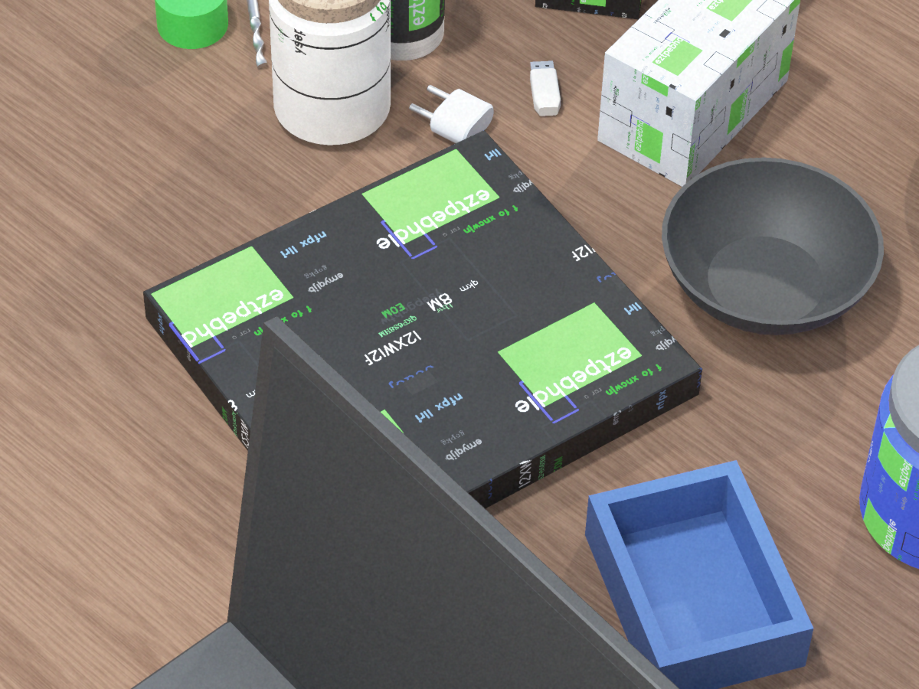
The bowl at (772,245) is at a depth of 1.6m.
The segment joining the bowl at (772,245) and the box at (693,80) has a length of 0.1m.
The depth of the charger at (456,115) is 1.6m.
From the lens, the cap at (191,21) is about 1.7m away.
